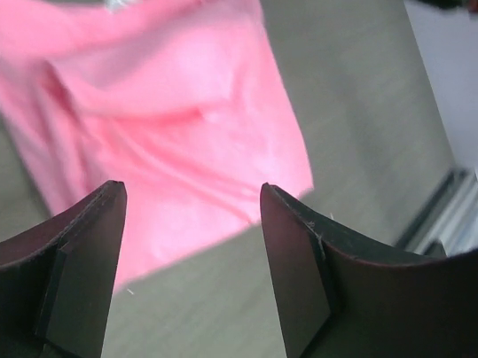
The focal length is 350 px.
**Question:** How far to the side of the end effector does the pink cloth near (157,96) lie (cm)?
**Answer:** 2.6 left

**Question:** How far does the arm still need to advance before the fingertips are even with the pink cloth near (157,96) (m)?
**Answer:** 0.106

